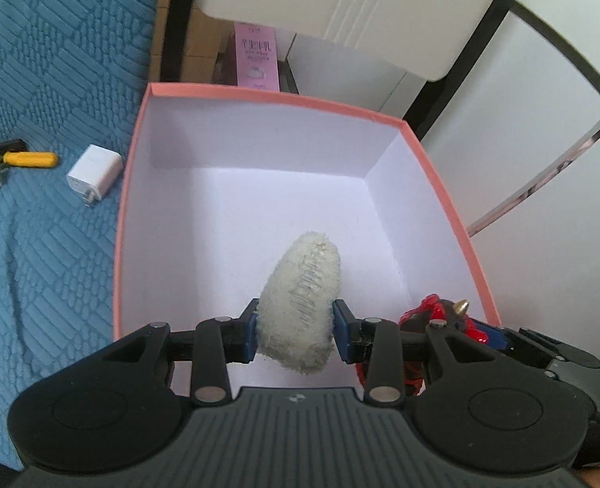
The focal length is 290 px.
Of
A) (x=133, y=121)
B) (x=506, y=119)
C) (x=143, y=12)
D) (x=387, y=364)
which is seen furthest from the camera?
(x=506, y=119)

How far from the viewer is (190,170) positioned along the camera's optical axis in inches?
12.75

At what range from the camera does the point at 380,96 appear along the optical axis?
0.605 m

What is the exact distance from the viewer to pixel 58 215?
244 mm

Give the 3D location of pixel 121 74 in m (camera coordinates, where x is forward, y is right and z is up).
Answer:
(0.211, -0.173, 0.163)

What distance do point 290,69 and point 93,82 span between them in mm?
1059

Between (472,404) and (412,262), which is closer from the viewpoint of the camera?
(472,404)

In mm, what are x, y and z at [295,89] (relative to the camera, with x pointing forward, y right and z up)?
(1032, -17, 597)

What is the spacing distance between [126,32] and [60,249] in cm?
22.1

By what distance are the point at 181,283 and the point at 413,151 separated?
29.6 cm

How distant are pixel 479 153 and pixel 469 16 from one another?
0.638 feet

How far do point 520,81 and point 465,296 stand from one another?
0.967 feet

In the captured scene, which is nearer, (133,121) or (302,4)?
(302,4)

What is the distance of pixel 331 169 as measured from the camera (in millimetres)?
389

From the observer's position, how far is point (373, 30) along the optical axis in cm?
23.6

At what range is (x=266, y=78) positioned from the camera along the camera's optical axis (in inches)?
35.59

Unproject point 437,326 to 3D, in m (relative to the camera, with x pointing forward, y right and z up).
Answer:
(0.097, 0.051, -0.031)

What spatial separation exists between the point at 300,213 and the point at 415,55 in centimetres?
23.5

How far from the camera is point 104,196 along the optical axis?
10.81 inches

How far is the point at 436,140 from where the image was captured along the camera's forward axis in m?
0.423

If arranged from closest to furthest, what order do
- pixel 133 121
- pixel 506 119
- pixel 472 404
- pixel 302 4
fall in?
pixel 472 404 → pixel 302 4 → pixel 133 121 → pixel 506 119

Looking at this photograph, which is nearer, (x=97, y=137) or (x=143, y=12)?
(x=143, y=12)

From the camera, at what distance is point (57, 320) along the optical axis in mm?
200
